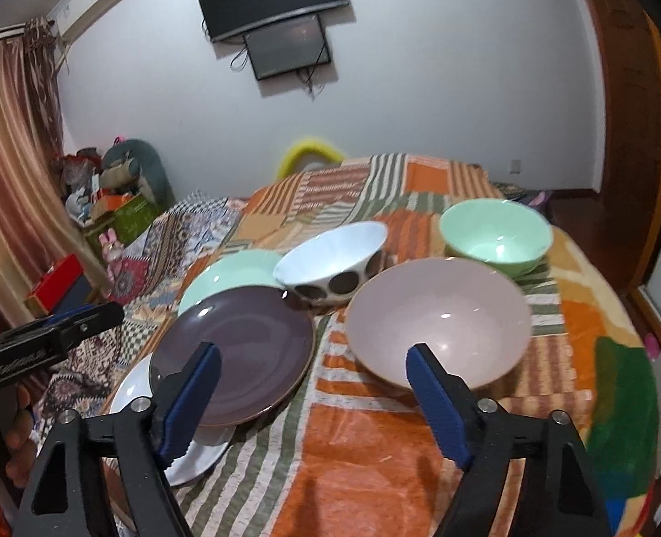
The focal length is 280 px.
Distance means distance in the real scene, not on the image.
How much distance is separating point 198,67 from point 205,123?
35.8 cm

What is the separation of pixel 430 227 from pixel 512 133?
154.2cm

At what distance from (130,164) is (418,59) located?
1715 millimetres

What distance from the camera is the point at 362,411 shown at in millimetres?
208

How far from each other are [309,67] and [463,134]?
0.915 meters

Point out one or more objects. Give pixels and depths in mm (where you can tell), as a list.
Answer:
- door (627,133)
- mint plate (224,275): 443 mm
- white plate (199,458): 202 mm
- mint bowl (496,238): 331 mm
- pink bowl (439,320): 252 mm
- orange patchwork cloth (366,476): 173 mm

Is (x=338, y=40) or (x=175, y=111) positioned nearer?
(x=338, y=40)

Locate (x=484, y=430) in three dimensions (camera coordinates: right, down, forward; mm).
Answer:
(46, 46, 63)

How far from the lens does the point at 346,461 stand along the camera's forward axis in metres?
0.186

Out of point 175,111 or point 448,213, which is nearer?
point 448,213

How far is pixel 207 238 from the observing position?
0.814 m

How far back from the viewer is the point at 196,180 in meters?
1.564

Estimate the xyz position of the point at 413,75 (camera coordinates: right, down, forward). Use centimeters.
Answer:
(45.1, -101.0, 118.9)

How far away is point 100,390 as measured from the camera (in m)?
0.502

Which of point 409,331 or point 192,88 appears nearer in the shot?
point 409,331

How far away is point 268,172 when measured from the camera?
1548 millimetres

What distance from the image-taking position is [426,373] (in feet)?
0.308

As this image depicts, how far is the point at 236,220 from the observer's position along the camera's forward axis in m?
0.791
